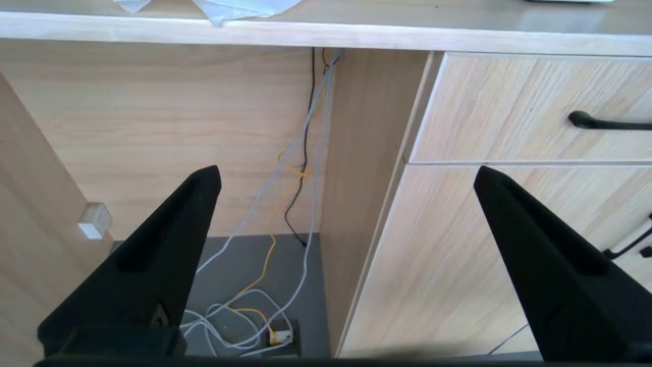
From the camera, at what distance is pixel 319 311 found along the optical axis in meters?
1.070

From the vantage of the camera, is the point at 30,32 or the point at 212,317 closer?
the point at 30,32

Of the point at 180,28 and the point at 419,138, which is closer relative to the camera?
the point at 180,28

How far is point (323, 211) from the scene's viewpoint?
1.073m

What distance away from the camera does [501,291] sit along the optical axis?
63.1cm

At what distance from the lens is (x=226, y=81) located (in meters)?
0.771

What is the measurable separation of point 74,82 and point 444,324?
0.969 m

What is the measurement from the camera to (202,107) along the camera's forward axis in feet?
2.686

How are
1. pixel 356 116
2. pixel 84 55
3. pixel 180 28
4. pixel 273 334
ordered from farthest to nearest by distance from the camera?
pixel 273 334, pixel 84 55, pixel 356 116, pixel 180 28

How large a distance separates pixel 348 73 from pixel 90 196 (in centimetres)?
87.3

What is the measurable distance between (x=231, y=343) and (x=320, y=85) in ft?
2.532

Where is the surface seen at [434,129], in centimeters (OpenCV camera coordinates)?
(12.4, -7.3, 37.0)

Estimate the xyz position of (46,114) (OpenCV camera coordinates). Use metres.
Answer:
(-0.653, -0.198, 0.808)

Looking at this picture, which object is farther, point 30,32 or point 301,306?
point 301,306

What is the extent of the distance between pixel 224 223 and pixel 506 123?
96.4 cm

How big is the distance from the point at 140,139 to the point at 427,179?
773 mm

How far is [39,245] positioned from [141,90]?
0.453 metres

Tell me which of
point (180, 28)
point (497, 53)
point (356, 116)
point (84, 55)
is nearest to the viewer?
point (180, 28)

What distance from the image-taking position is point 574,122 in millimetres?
369

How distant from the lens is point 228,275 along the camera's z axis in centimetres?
111.8

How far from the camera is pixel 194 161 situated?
945mm

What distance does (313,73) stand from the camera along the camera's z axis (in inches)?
30.11

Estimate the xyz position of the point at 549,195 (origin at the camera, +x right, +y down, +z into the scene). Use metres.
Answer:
(0.330, -0.003, 0.485)
